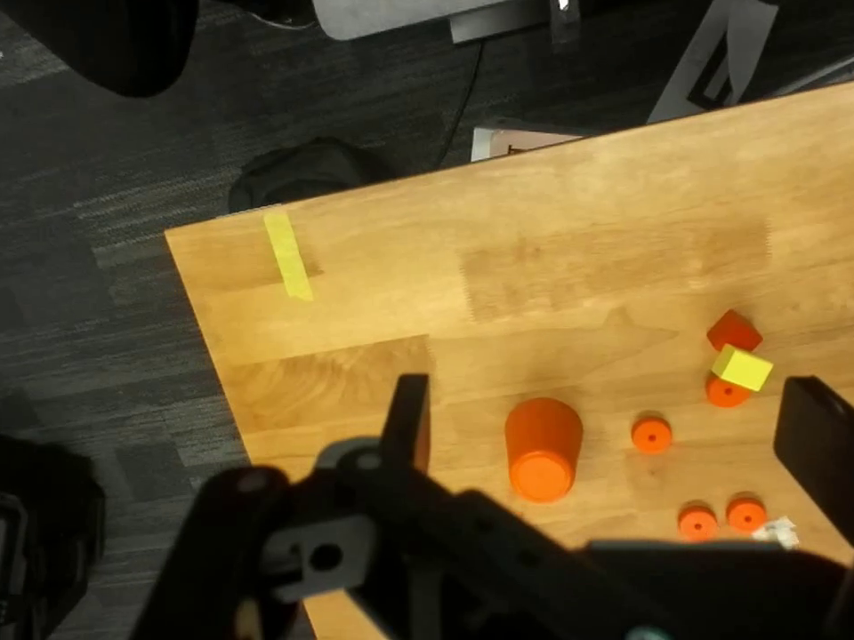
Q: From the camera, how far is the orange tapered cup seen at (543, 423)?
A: The camera sees the orange tapered cup seen at (543, 423) at a depth of 60.2cm.
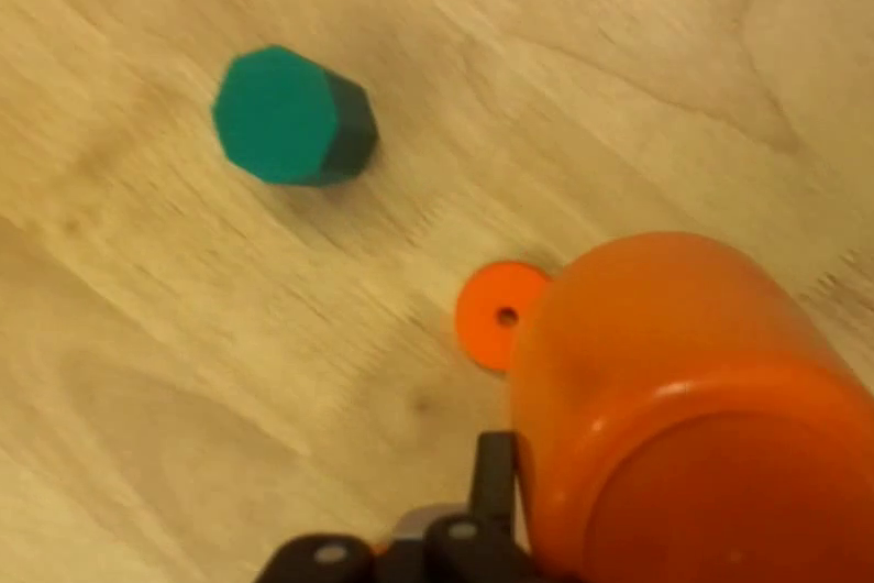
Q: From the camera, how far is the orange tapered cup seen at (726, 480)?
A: The camera sees the orange tapered cup seen at (726, 480) at a depth of 12.1cm.
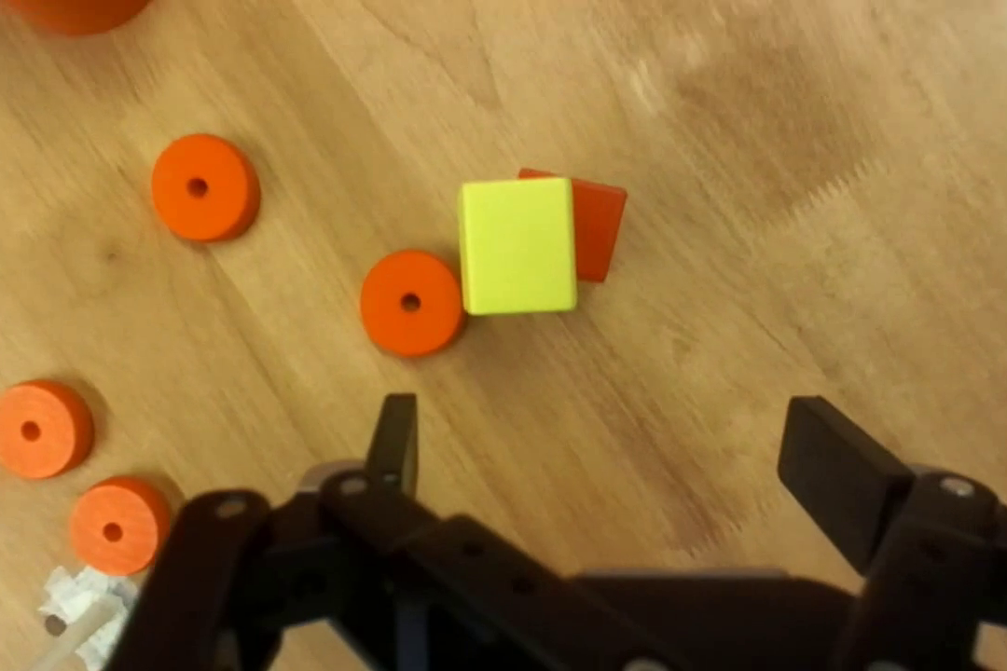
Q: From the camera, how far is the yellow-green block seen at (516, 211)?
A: The camera sees the yellow-green block seen at (516, 211) at a depth of 17.4cm.
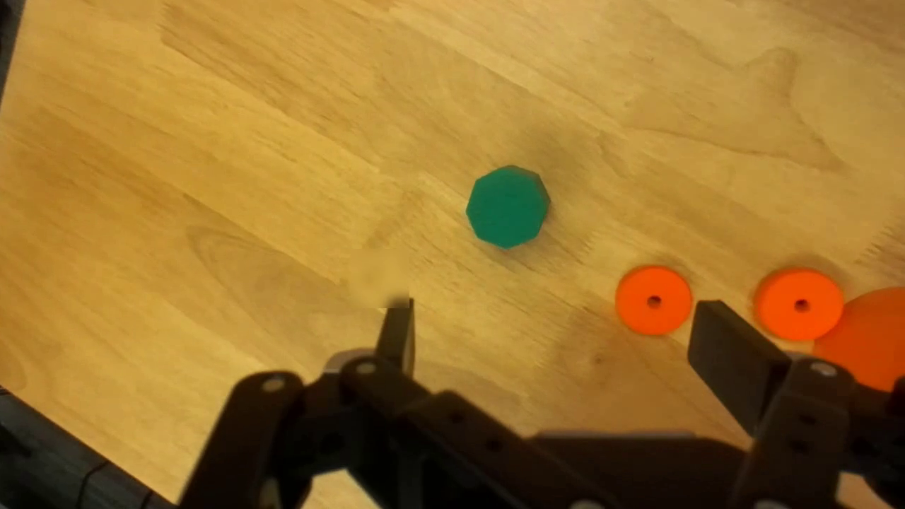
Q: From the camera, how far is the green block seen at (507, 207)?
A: The camera sees the green block seen at (507, 207) at a depth of 24.7cm.
